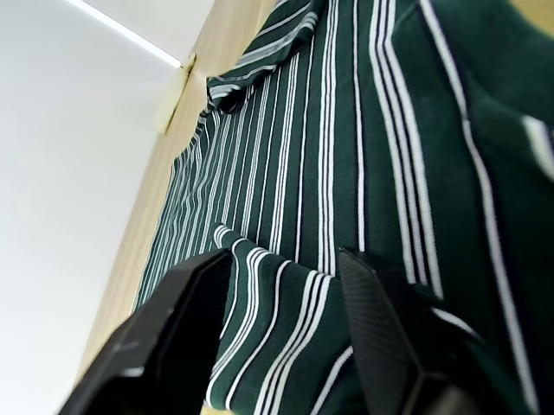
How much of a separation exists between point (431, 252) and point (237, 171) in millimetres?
196

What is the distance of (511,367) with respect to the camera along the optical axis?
68 millimetres

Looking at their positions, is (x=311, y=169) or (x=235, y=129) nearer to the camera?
(x=311, y=169)

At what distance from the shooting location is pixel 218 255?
0.086 m

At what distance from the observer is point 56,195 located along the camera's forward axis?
2.010 ft

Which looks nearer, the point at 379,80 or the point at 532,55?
the point at 532,55

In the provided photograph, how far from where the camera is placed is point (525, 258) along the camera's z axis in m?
0.076

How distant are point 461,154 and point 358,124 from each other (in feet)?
0.185

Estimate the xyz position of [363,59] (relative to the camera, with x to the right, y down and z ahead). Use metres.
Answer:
(0.048, -0.096, 0.152)

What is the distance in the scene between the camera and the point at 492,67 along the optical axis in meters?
0.094

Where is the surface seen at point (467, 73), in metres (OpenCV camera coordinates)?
(0.071, -0.057, 0.100)

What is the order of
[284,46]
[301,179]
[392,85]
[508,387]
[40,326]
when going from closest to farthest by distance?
1. [508,387]
2. [392,85]
3. [301,179]
4. [284,46]
5. [40,326]

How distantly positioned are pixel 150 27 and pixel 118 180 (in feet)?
1.578

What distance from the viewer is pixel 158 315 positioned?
2.37 inches

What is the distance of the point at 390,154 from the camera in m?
0.118

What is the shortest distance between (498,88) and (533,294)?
70mm

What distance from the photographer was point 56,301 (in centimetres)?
58.7

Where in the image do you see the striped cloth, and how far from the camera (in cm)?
(363, 130), 13.5 cm
